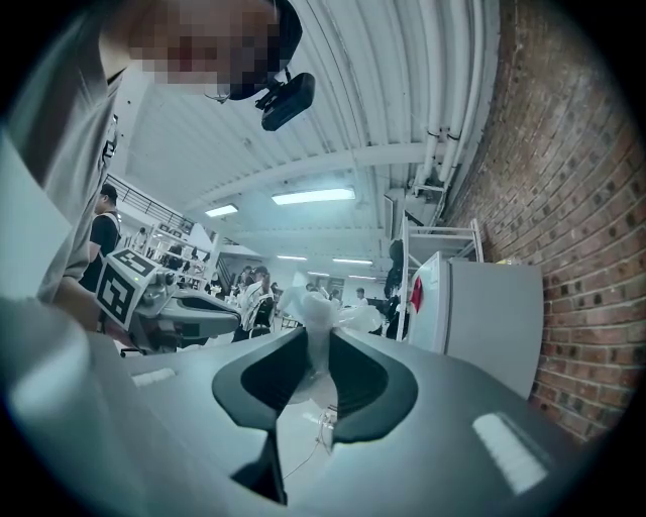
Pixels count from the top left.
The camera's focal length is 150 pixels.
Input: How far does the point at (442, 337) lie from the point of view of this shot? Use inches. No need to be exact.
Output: About 16 in.
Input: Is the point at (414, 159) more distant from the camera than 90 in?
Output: No.
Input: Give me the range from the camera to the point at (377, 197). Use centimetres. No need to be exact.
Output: About 222 cm.
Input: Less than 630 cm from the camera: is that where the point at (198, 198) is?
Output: Yes.
